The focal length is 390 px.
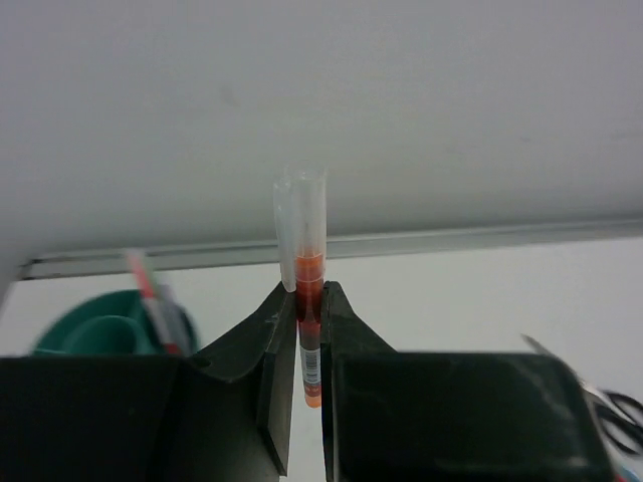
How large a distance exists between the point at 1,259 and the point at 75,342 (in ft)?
1.17

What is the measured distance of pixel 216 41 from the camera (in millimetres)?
388

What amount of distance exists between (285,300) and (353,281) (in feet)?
1.34

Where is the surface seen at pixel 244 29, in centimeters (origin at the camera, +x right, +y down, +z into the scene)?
(-7.8, -21.3, 38.4)

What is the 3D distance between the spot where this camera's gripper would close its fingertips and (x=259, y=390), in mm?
85

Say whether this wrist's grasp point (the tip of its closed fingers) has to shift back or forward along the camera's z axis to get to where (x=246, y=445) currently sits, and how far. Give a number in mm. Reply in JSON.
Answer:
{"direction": "back", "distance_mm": 85}

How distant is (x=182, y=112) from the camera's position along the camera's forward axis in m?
0.44

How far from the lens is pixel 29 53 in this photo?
0.38 metres

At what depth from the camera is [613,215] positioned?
0.67 meters

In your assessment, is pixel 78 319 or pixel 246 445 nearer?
pixel 246 445

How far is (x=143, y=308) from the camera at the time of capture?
0.37 m

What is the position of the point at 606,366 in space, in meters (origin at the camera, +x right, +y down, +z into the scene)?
(0.340, 0.145, 0.468)

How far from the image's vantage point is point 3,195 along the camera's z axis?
19.20 inches

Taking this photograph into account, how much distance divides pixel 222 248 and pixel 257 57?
0.883 ft

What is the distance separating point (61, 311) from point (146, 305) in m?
0.18

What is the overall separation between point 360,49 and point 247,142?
0.552ft

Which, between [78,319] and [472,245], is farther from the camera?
[472,245]

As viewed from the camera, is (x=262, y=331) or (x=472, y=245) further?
(x=472, y=245)

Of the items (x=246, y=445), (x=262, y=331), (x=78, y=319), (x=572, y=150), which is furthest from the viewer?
(x=572, y=150)

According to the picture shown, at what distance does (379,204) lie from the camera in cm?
58.4

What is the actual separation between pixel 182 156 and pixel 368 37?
256 millimetres

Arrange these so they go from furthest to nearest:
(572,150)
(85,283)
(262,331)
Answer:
(572,150) > (85,283) > (262,331)

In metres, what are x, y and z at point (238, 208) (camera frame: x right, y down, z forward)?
(-0.121, -0.053, 0.554)

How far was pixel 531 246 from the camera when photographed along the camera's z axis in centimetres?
58.5

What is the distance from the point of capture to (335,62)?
0.42m

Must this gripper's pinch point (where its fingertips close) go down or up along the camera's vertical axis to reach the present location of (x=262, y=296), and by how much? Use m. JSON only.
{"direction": "down", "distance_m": 0.048}

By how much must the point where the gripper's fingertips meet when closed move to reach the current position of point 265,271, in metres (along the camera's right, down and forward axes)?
(-0.072, 0.018, 0.376)
